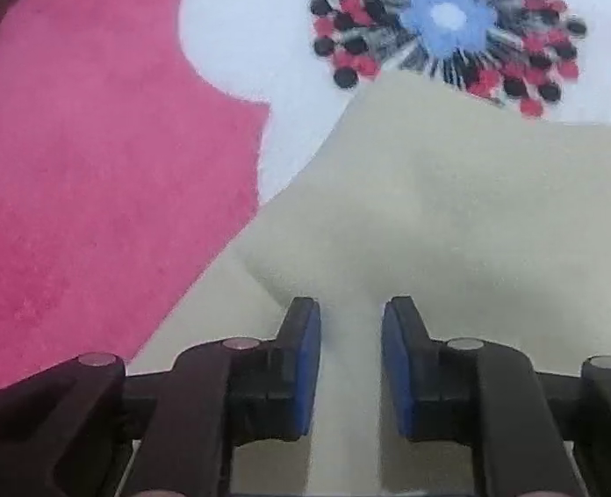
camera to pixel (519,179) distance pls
Maybe 15 centimeters.
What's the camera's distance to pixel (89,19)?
It's 27 centimeters away.
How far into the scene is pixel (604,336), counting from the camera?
It's about 13 centimeters away.
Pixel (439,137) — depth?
Depth: 16 centimeters.
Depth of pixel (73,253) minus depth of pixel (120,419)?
Estimated 13 centimeters.
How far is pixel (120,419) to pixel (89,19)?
approx 24 centimeters
